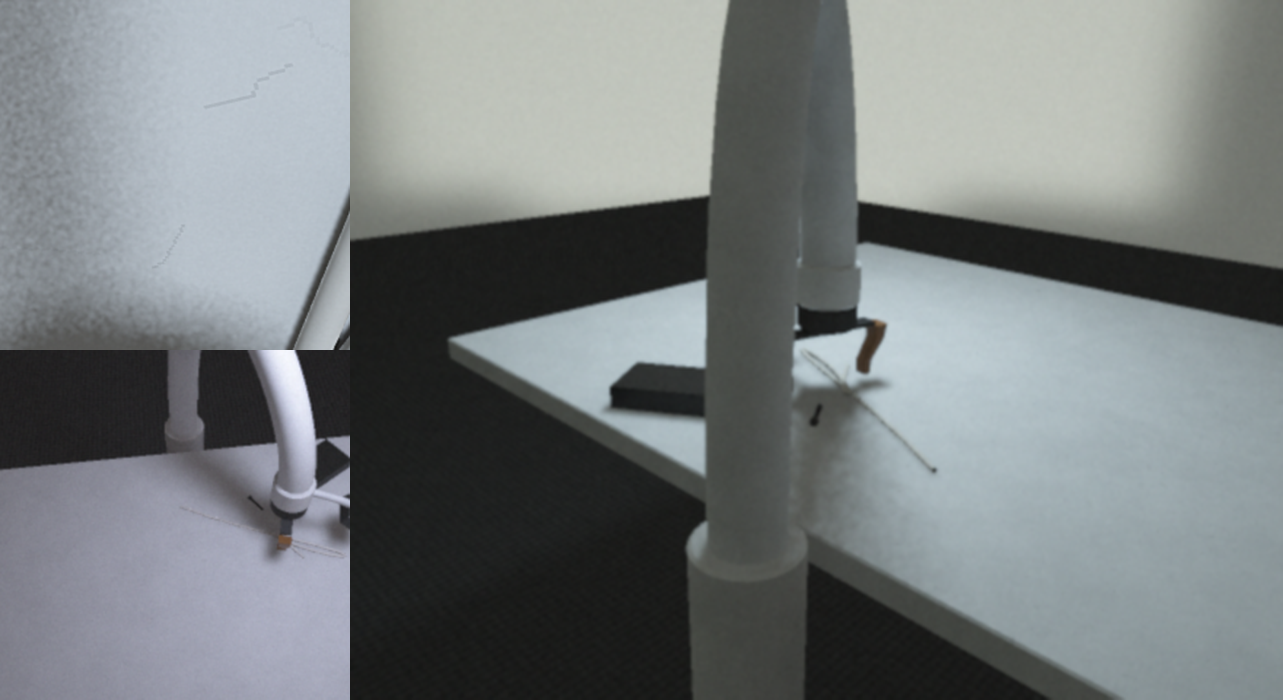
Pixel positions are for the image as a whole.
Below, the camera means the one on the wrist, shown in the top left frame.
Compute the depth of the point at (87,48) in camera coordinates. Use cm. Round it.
8 centimeters
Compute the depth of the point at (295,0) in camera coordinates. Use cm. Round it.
8 centimeters
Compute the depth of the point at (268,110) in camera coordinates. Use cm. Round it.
8 centimeters
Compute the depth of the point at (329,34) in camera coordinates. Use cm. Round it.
8 centimeters
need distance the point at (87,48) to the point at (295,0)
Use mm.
25 millimeters
